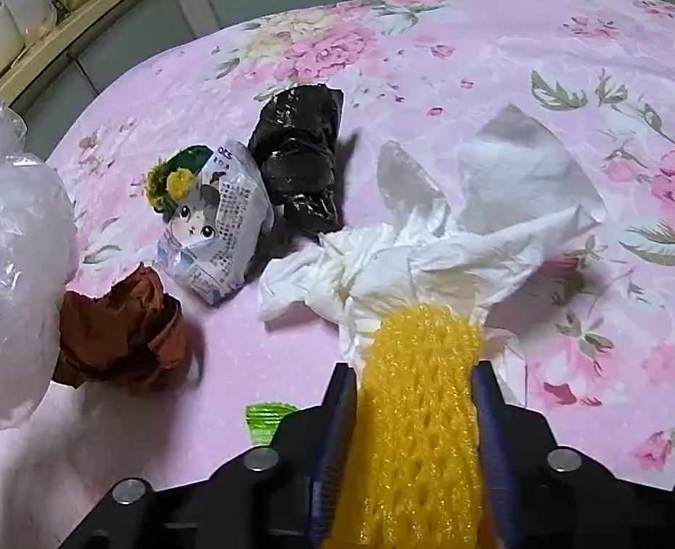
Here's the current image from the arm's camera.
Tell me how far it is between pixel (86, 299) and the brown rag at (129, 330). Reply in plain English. Pixel (86, 299) and the brown rag at (129, 330) are 2.6 cm apart.
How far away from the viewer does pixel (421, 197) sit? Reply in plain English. The z-distance from the camera to pixel (421, 197) is 15.6 cm.
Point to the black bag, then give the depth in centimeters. (302, 156), 20.8 cm
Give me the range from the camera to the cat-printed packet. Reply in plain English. The photo places the cat-printed packet at a depth of 19.8 cm.
